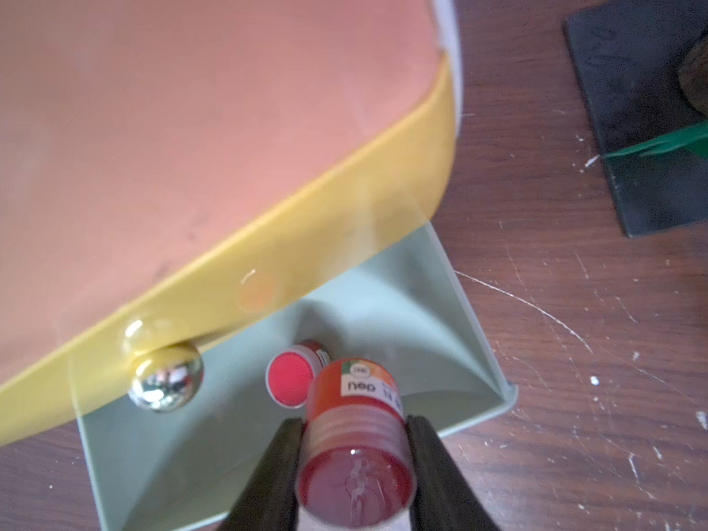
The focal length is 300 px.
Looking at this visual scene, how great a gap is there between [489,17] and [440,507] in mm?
288

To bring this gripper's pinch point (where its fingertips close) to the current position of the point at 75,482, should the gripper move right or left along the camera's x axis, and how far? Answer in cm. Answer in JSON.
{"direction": "left", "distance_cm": 26.2}

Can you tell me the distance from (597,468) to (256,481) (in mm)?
233

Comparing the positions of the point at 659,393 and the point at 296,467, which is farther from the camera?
the point at 659,393

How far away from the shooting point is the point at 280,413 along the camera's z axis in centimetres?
23.4

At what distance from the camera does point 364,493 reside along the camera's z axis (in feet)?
0.242

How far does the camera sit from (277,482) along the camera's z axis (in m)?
0.065

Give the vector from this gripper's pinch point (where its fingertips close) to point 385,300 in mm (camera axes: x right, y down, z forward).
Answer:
(27, -27, 128)

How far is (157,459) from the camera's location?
0.605ft

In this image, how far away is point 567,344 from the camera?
205mm

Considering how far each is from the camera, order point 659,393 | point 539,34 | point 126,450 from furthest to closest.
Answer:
point 539,34, point 659,393, point 126,450

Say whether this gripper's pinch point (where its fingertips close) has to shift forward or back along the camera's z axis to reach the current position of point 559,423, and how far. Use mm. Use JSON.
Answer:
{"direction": "forward", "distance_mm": 107}

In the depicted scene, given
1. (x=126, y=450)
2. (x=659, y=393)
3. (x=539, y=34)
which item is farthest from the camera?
(x=539, y=34)

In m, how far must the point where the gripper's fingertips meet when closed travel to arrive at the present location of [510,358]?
0.160

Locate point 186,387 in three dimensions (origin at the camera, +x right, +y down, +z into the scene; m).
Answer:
(-0.057, 0.039, 0.098)

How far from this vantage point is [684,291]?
196 millimetres

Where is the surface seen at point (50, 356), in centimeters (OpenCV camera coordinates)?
(-6.9, 1.9, 6.3)

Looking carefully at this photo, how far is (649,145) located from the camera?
18.7 cm

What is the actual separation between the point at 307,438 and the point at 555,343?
19.4 cm

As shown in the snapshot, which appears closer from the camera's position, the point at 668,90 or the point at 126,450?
the point at 126,450

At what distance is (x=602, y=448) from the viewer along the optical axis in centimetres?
19.7

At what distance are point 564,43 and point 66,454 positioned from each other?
0.535 meters

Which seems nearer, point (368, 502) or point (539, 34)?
point (368, 502)

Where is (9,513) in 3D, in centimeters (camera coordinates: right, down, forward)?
(-34.7, 23.2, 28.0)

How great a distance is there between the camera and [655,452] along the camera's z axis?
192 mm

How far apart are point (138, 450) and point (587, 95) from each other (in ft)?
1.189

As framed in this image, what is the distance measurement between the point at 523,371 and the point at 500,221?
0.318 feet
